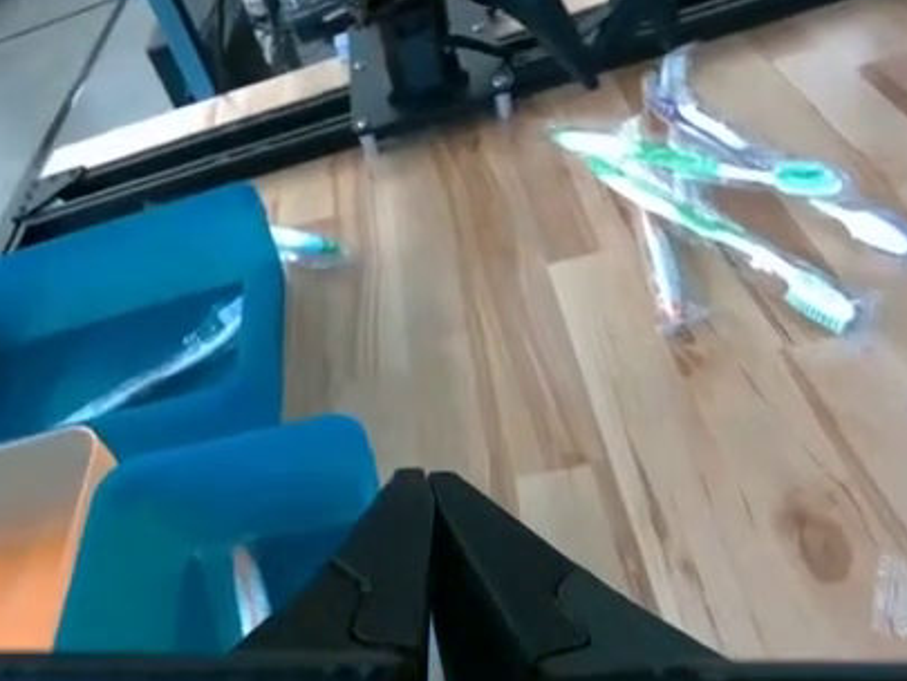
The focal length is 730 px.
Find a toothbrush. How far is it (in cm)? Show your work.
Location: (802, 180)
Endpoints: (564, 146), (844, 184)
Apparent span = sqrt((844 - 564)^2 + (184 - 146)^2) = 283 px
True span ≈ 16.9 cm
Distance from the camera = focal length * true span / apparent span = 730 * 16.9 / 283 = 43.6 cm
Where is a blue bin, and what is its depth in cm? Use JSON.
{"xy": [41, 325], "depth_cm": 53.7}
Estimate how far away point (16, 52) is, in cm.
439.2
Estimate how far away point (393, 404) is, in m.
0.391
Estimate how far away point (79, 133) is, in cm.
319.7
